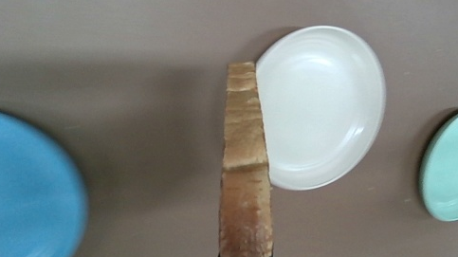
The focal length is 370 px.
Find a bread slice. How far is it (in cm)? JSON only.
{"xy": [246, 224], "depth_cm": 12.5}
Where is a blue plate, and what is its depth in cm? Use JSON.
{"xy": [25, 203], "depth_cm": 33.7}
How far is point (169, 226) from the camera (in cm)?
41.8
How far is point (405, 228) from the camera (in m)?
0.614
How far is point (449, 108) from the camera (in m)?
0.585
